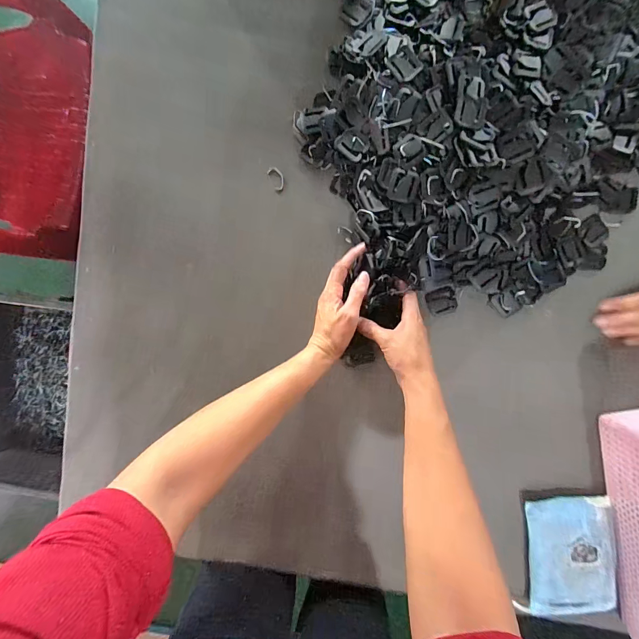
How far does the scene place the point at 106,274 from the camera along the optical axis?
0.479 meters

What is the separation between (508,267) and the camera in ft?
1.453

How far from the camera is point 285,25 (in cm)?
47.7

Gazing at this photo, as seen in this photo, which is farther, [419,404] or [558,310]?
[558,310]

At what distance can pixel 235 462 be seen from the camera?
1.015 feet

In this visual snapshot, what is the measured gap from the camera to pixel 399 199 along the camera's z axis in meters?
0.419

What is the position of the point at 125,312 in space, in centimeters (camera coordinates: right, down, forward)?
(-28.0, -0.9, 47.8)

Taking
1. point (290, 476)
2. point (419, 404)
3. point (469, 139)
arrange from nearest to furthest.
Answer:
1. point (419, 404)
2. point (469, 139)
3. point (290, 476)

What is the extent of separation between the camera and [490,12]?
0.427m

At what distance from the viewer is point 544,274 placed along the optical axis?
0.442 meters

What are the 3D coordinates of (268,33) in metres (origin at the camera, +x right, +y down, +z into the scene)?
(-0.073, -0.407, 0.472)

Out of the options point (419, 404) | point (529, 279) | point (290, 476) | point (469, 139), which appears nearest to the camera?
point (419, 404)

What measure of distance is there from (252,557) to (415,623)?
285 mm

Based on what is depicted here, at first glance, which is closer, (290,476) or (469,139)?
(469,139)

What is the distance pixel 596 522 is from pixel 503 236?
408 millimetres

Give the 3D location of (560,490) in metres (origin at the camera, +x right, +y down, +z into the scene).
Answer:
(0.335, 0.237, 0.461)

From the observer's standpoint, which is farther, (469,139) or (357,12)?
(357,12)

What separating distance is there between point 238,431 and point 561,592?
1.691 ft

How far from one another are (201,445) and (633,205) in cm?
59.9

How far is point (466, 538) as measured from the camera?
275 millimetres

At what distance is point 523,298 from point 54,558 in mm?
521

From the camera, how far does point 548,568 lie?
0.462 meters

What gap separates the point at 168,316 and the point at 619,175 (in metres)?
0.639
